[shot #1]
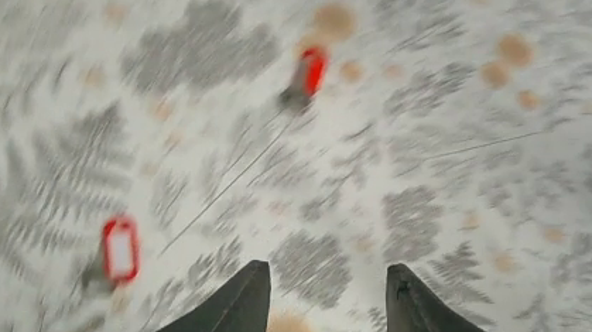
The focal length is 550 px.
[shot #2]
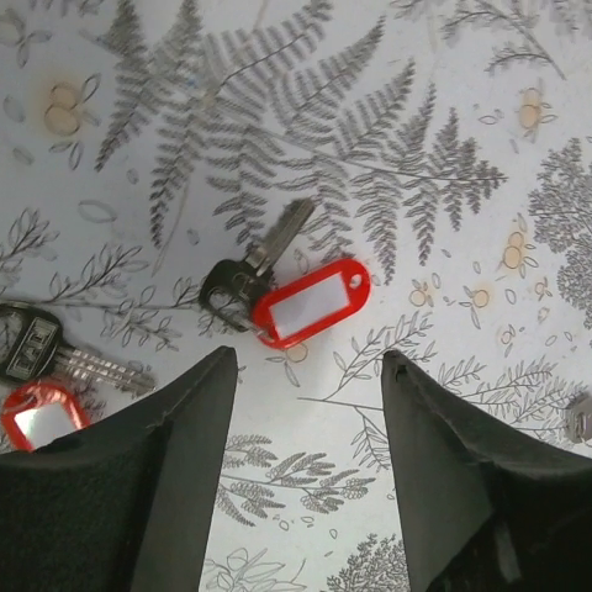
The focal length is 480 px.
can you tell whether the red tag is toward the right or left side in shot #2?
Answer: left
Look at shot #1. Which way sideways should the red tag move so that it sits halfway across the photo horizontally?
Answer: right
